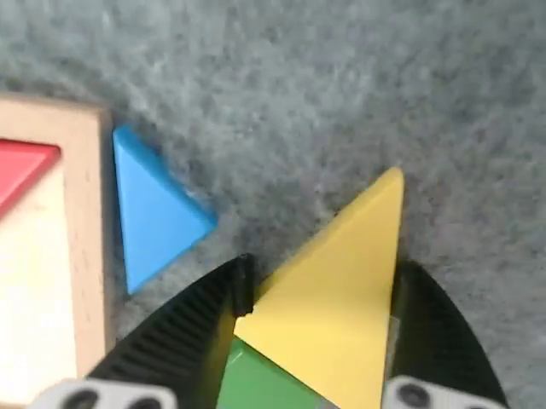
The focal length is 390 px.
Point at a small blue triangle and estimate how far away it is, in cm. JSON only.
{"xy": [154, 209], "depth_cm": 9.9}
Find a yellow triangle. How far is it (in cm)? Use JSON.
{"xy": [337, 316], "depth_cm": 11.7}
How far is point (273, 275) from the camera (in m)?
0.116
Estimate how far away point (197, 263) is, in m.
0.117
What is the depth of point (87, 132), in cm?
9.2
